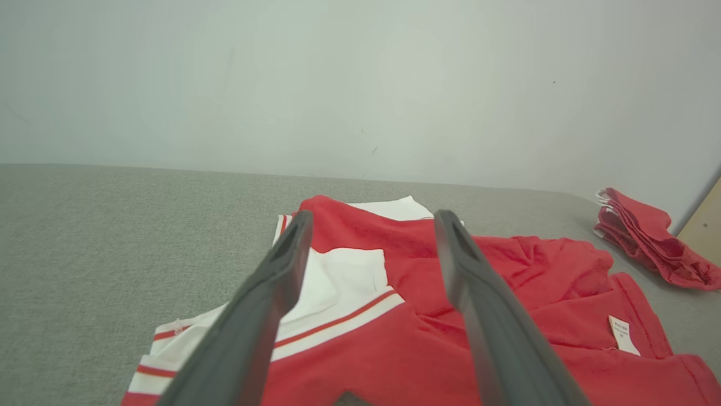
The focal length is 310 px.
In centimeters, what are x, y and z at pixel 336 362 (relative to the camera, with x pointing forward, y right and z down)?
(17.9, -1.5, 9.6)

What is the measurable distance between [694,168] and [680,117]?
0.267 m

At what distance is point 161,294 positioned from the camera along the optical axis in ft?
0.720

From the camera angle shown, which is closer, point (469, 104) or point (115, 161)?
point (115, 161)

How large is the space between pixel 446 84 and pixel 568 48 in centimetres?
28.6

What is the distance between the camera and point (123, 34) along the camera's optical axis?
444mm

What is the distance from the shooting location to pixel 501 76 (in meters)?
0.612

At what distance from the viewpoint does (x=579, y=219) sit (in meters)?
0.487

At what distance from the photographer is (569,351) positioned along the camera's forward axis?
0.222 m

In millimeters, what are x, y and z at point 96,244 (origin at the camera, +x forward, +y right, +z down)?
(251, -221, 35)

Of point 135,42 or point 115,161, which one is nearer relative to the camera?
point 135,42

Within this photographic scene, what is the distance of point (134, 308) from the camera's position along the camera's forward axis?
20.7cm

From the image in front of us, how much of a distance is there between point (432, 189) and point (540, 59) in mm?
403

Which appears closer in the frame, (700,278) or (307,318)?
(307,318)

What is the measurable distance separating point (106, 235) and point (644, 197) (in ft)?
4.284

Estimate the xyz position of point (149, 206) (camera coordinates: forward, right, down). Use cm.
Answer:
(31.2, -21.6, 0.4)

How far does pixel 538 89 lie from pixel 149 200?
28.95 inches

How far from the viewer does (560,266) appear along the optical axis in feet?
1.045

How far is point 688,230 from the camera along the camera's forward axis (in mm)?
1029

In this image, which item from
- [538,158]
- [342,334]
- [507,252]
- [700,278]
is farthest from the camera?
[538,158]

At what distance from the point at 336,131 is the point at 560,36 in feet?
1.644

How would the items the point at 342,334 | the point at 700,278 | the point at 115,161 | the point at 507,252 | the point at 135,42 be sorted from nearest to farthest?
the point at 342,334
the point at 507,252
the point at 700,278
the point at 135,42
the point at 115,161

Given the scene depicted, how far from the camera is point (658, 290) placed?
34.4 centimetres
